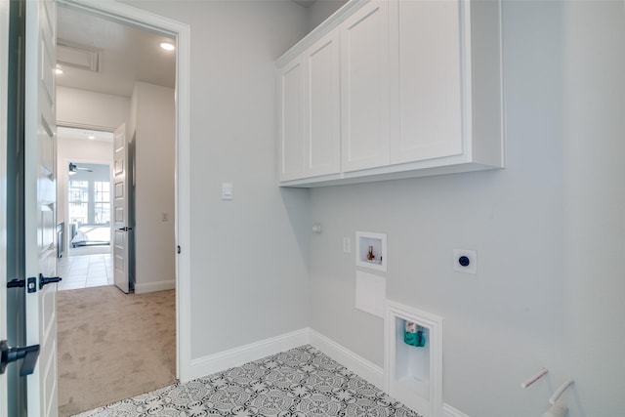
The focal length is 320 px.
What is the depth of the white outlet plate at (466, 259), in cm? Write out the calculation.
Edges: (469, 249), (469, 273)
True size ≈ 12.0 cm
Size in the image = 273 - 249 = 24 px
Distance from the camera = focal length * true size / size in the image = 320 * 12.0 / 24 = 160.0 cm
